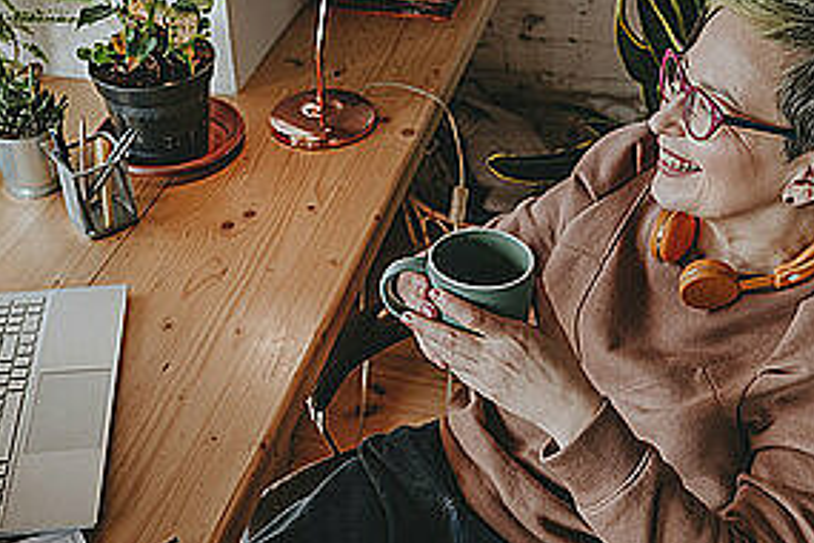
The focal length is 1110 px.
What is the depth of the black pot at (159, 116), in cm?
158.1
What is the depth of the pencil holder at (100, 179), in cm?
149.6
